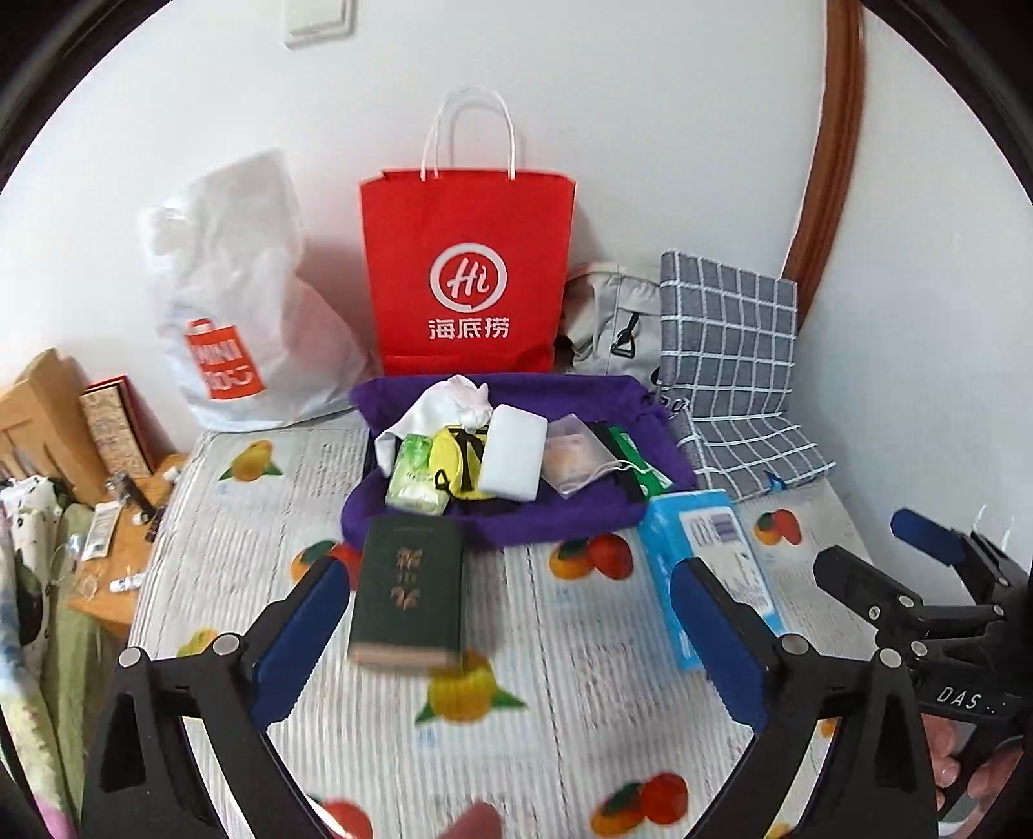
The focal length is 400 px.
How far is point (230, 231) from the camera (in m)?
0.248
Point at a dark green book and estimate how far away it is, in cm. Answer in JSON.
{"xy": [410, 594], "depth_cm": 26.3}
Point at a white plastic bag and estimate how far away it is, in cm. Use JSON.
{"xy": [239, 304], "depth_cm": 29.5}
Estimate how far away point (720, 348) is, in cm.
45.2
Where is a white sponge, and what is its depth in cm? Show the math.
Pixel: (514, 459)
Edges: (505, 498), (522, 409)
Size in pixels = √((522 − 505)² + (498 − 409)²) = 91 px
Real size ≈ 8.4 cm
Distance = focal length × real size ÷ size in pixels = 400 × 8.4 ÷ 91 = 36.9 cm
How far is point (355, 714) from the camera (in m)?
0.243
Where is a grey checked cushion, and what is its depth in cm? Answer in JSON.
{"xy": [730, 362], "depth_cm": 46.5}
